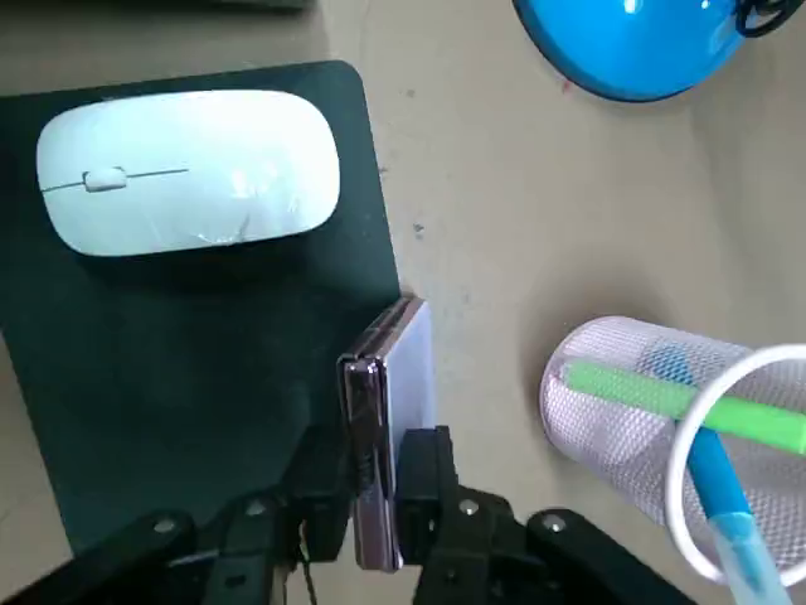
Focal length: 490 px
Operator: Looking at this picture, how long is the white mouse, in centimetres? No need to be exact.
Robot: 11
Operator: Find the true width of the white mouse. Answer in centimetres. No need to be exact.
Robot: 6
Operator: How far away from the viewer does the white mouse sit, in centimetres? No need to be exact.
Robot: 18
